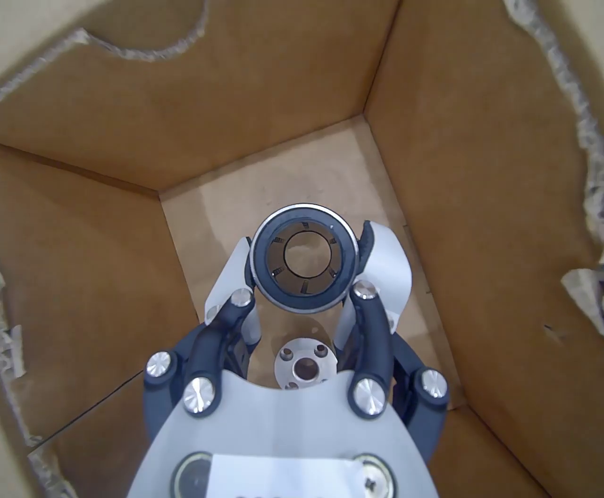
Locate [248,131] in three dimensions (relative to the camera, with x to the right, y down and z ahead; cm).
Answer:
(-3.5, -8.6, 17.4)

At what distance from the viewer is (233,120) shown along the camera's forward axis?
155 millimetres

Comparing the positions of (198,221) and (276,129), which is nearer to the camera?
(276,129)

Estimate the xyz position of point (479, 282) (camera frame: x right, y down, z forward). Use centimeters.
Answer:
(10.8, 2.4, 12.5)

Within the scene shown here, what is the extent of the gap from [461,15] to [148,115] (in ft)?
0.51

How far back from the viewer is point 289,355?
0.644 feet

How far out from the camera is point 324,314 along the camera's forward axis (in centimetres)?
21.2

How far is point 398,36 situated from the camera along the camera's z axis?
113 mm

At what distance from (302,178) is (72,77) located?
0.16 meters

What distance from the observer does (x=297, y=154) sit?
20.9 centimetres

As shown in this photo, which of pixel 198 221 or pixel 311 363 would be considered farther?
pixel 198 221

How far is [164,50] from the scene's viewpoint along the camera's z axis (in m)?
0.09

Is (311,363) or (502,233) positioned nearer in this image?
(502,233)

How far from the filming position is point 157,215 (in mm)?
216

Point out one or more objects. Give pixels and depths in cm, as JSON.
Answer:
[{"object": "round metal bearing", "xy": [264, 278], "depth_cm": 10.7}, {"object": "small flange", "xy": [306, 365], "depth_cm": 19.1}, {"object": "box", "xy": [472, 188], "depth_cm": 10.5}]

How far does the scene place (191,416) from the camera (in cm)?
5.5

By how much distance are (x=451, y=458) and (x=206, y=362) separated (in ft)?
0.71

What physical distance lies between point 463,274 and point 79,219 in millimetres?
247
